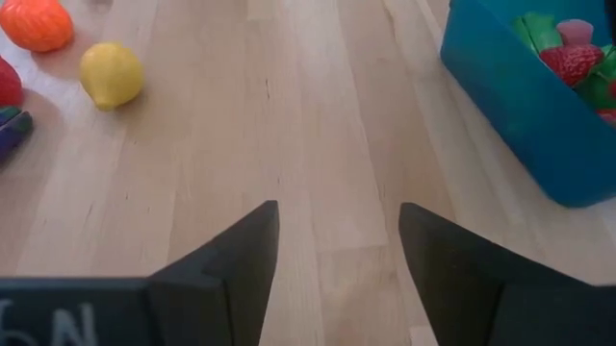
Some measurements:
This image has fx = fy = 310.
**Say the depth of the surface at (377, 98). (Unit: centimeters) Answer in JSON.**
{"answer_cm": 26.2}

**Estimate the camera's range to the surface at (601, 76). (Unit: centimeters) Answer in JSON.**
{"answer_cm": 21.3}

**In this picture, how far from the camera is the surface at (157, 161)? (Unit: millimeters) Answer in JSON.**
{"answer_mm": 233}

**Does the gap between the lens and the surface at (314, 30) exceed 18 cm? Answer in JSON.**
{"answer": true}

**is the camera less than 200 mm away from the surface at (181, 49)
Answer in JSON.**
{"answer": false}

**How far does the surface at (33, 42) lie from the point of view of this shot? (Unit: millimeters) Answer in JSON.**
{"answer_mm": 278}

